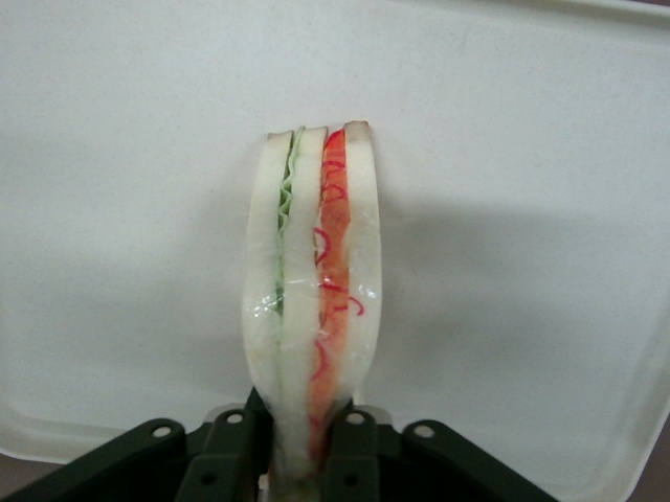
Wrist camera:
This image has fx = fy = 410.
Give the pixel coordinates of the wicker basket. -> I don't see a wicker basket.
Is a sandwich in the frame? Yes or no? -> yes
